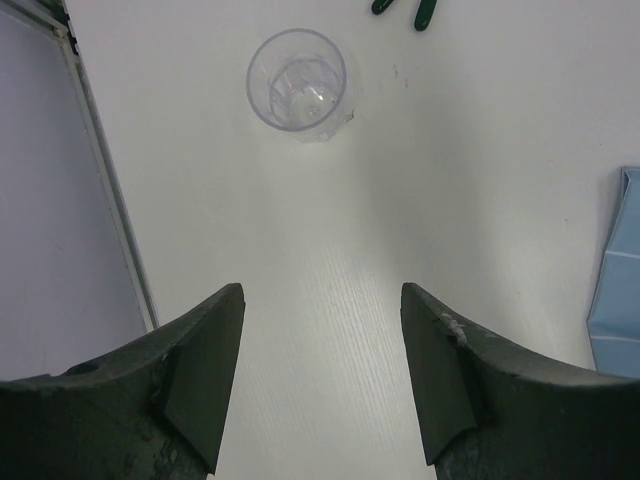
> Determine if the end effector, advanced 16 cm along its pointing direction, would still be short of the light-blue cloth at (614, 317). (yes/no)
No
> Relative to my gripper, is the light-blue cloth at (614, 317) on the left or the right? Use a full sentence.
Compared with the jaws, the light-blue cloth at (614, 317) is off to the right.
